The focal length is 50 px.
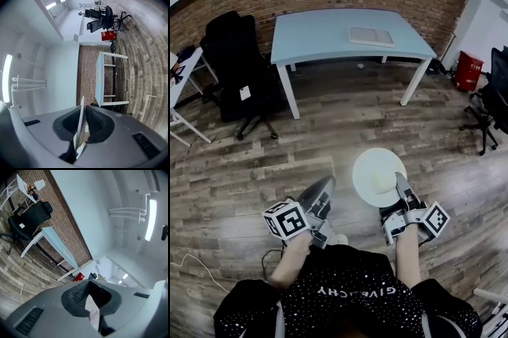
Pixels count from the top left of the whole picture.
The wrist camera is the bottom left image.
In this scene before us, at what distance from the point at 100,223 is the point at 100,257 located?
1623 millimetres

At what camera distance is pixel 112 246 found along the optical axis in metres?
2.715

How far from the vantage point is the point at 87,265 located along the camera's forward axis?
2.540m

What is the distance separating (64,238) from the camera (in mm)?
1615

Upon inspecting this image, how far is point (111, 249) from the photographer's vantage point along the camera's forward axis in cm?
268.1

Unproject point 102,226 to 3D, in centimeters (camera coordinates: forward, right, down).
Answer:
(176.7, 71.7, -113.3)

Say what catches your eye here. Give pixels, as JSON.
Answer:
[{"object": "small white slip", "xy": [92, 312]}]

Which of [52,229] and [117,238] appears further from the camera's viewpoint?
[117,238]

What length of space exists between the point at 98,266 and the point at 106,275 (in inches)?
104.99

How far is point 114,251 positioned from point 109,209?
2109mm

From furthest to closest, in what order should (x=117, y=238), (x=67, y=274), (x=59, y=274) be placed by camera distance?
1. (x=117, y=238)
2. (x=59, y=274)
3. (x=67, y=274)

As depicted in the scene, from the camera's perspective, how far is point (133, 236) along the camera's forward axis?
160.4 centimetres

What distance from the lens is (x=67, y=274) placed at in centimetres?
138.8

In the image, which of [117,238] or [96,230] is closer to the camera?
[96,230]

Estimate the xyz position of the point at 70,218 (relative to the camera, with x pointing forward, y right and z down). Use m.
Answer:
(1.363, -0.450, -1.108)

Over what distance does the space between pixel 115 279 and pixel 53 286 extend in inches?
284.46

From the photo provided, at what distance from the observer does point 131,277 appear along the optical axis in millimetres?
1392

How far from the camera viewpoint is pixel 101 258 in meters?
2.461
